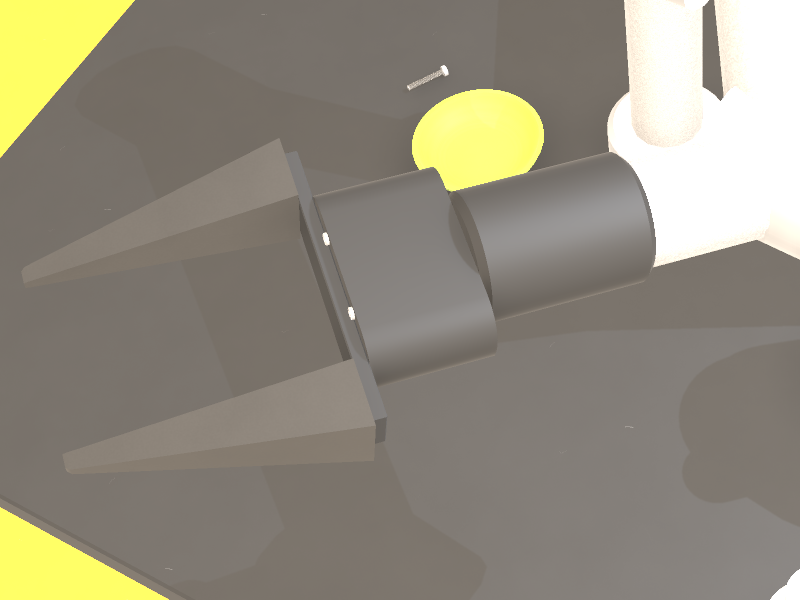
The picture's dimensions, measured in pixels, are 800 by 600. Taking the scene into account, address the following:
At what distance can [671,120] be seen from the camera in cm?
90.6

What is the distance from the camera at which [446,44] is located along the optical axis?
1058 millimetres

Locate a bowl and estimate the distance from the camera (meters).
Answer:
(478, 138), 0.998 meters

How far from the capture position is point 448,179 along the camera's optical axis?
981 millimetres

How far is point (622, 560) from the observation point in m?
0.817

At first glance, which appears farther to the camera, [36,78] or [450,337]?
[36,78]

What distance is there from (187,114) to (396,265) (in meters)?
0.544

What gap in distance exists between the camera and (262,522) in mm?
868

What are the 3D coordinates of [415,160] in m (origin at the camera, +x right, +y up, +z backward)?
(0.010, 0.093, -0.975)

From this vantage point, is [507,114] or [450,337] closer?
[450,337]

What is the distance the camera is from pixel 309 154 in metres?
1.022

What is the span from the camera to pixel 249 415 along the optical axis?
53.0 centimetres

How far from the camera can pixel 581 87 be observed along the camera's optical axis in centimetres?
101.3

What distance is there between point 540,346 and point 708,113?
7.42 inches

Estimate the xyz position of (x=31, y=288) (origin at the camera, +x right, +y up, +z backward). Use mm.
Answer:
(-252, 8, -998)

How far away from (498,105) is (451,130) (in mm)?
36

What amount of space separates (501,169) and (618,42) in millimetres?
137

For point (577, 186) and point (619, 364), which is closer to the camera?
point (577, 186)
